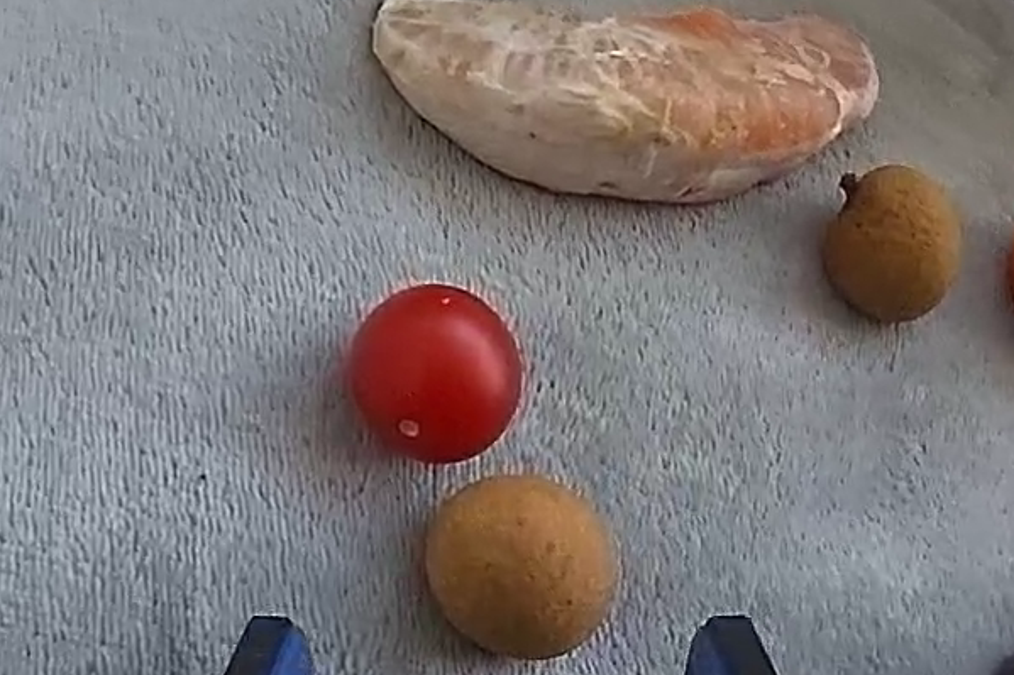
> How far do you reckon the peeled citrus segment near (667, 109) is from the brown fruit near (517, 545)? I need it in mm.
76 millimetres or so.
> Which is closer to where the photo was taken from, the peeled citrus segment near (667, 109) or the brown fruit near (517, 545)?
Should be the brown fruit.
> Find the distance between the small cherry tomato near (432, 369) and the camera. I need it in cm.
I'd estimate 14.0 centimetres.
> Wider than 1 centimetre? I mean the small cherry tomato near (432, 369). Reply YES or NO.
YES.
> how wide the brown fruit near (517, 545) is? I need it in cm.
Around 2.7 centimetres, I'd say.
